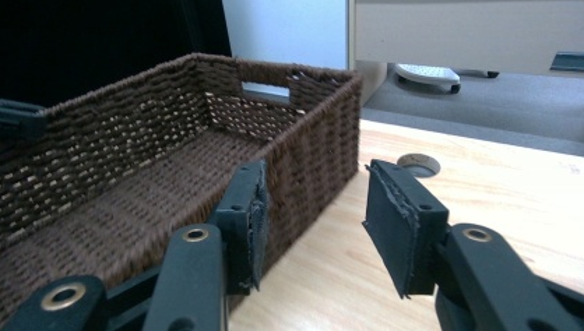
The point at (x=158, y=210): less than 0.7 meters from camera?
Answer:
Yes
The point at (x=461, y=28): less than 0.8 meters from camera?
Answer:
No
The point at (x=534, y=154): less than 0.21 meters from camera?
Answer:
No
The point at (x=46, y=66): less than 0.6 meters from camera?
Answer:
No
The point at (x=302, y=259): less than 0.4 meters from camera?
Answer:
Yes
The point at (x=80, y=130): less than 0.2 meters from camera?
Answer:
No
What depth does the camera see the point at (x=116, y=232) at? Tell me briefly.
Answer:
Roughly 0.315 meters.
